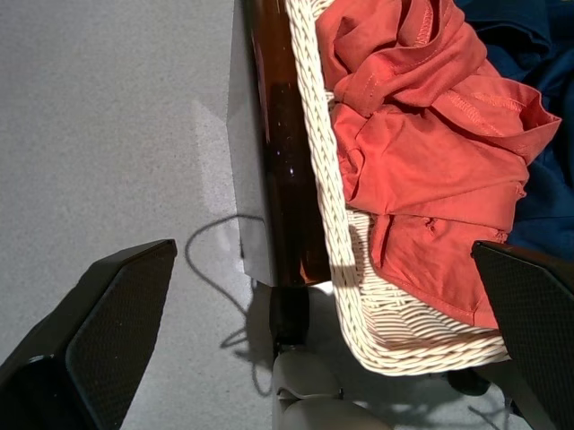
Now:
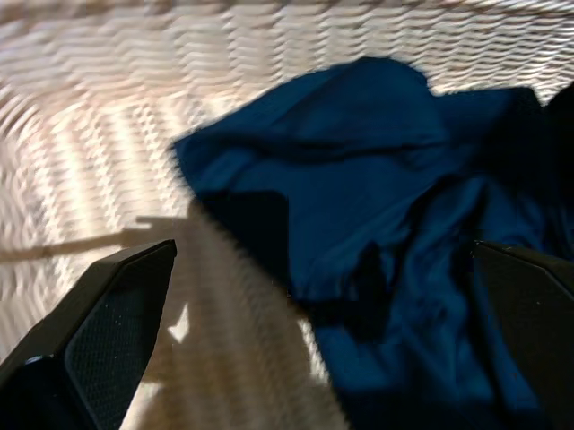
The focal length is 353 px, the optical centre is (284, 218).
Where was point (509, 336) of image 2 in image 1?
on the gripper
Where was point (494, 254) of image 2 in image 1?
on the gripper
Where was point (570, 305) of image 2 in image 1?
on the gripper
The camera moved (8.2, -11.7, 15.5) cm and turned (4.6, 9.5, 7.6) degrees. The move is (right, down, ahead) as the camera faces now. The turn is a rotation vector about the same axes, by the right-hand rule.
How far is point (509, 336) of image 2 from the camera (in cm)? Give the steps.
Match in image 1: it moves with the camera, so can't triangulate
Depth ≈ 9.2 cm
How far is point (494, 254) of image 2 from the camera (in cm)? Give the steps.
Match in image 1: it moves with the camera, so can't triangulate
Depth ≈ 10.0 cm
